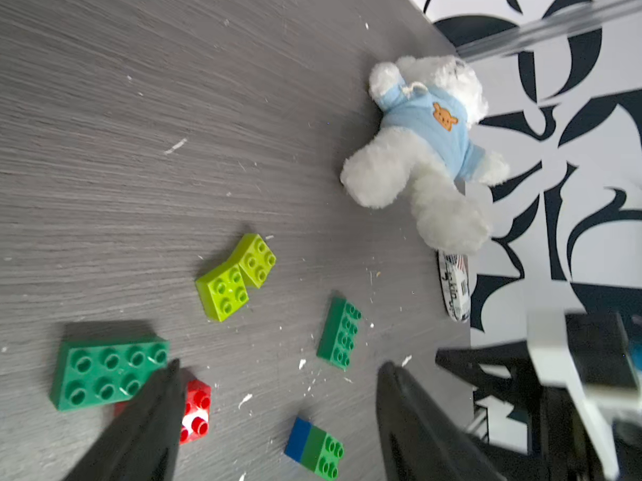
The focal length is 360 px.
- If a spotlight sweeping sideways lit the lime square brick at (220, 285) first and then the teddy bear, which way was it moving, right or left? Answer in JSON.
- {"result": "right"}
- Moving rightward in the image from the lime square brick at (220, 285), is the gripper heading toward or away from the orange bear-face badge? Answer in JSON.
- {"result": "toward"}
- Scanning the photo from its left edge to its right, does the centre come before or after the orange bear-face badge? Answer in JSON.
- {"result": "before"}
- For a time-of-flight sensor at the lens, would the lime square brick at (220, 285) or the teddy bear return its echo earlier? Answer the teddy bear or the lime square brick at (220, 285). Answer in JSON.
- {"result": "the lime square brick"}
